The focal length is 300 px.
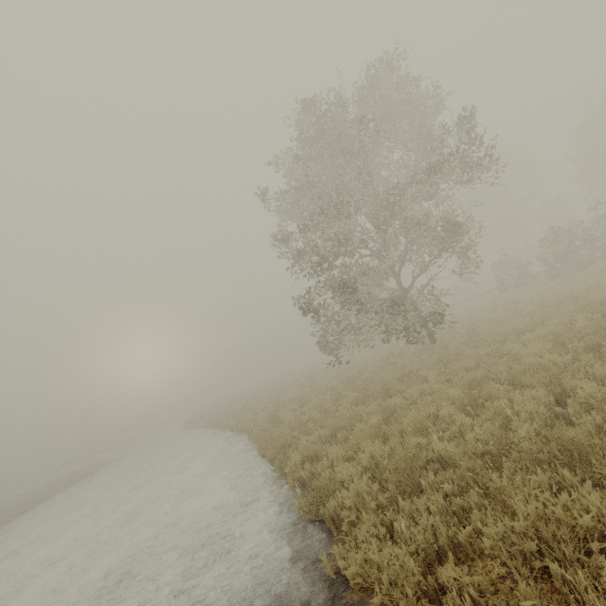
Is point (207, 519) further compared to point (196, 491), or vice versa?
point (196, 491)

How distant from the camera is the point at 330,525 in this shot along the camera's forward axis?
4.97 meters

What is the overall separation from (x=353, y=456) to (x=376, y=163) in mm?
15976

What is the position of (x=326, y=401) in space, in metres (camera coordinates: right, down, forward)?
(1.02, 4.36, 13.34)

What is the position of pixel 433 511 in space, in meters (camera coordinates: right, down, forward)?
(1.76, 2.82, 4.09)

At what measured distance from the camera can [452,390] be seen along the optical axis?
7.55 metres

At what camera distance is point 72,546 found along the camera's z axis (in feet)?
36.4

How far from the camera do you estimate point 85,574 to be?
8.19 m

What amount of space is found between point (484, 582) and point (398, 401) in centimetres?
638

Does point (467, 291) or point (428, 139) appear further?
point (467, 291)

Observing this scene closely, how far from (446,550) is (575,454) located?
1.92m

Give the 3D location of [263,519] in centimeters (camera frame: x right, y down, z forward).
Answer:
(-87, 479, 670)

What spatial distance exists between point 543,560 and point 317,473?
469 cm

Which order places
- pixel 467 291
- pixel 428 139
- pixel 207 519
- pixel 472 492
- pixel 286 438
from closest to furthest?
1. pixel 472 492
2. pixel 207 519
3. pixel 286 438
4. pixel 428 139
5. pixel 467 291

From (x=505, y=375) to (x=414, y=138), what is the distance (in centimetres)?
1232

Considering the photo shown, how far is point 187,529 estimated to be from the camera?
8148 millimetres

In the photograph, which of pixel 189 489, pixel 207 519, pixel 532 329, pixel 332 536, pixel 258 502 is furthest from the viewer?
pixel 189 489

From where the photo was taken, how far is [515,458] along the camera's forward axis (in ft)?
14.9

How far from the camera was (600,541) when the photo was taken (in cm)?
292

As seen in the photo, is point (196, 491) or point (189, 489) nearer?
point (196, 491)

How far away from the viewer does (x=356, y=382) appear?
1411 centimetres

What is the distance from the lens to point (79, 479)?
1159 inches
